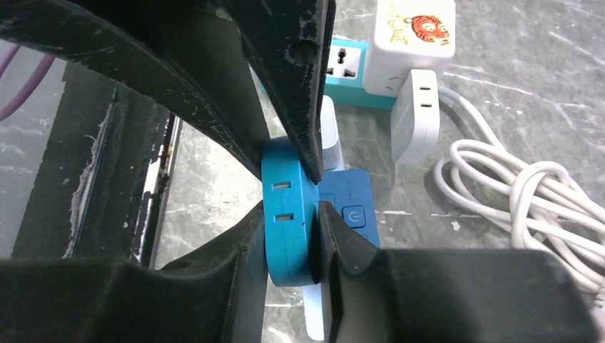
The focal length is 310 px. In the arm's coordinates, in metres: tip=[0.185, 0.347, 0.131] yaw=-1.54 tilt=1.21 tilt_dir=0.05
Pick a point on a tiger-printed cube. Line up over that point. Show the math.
Tiger-printed cube: pixel (414, 40)
Where the gripper would land: (296, 209)
Error right in the image: about 0.077 m
Error up in the image: about 0.122 m
Image right, in the arm's axes = (cos(yaw), sin(yaw)) = (cos(-1.54), sin(-1.54)) = (0.031, -1.000)
Image up, in the arm's axes = (-sin(yaw), cos(yaw)) = (1.000, 0.031)
Move = error right * image right + error up * image up = 0.077 * (0.031, -1.000) + 0.122 * (1.000, 0.031) = (0.124, -0.073) m
New position = tip + move = (0.185, 0.347) + (0.124, -0.073) = (0.309, 0.274) m
Distance to move = sqrt(0.124^2 + (-0.073)^2) = 0.144 m
Lined up to begin with (within 0.02 m)? 0.144 >= 0.02, so no
